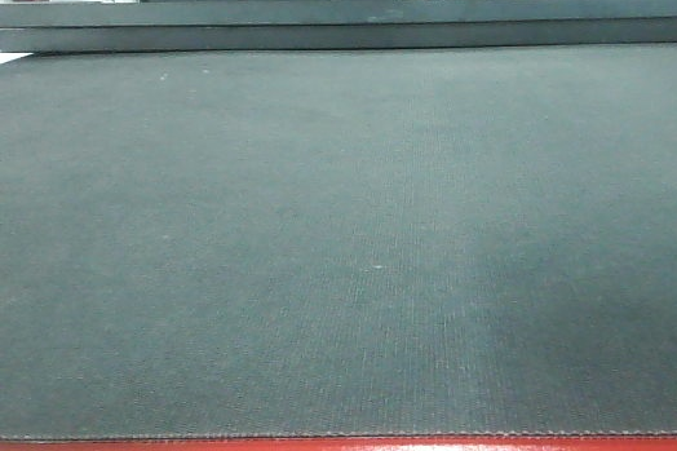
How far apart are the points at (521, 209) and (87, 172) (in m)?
0.374
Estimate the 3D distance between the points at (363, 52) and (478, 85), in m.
0.328
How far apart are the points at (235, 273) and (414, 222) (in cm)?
12.9
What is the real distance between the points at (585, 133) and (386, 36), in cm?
54.5
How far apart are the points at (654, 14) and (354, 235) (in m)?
0.821
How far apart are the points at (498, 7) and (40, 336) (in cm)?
89.1
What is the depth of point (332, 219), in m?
0.461
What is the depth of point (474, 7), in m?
1.039
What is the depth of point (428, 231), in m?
0.435
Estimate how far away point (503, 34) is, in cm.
106.6
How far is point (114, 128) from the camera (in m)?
0.678
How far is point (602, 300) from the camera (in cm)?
34.6
